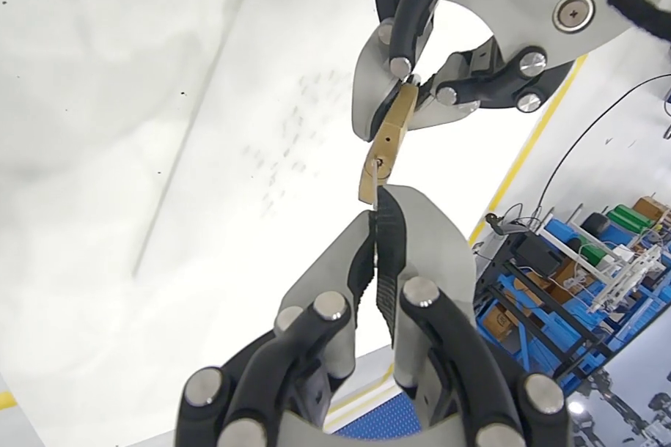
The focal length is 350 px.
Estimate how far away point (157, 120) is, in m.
0.226
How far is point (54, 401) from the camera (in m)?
0.330
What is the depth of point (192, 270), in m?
0.317
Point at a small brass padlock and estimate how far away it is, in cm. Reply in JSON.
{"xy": [391, 129], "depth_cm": 13.9}
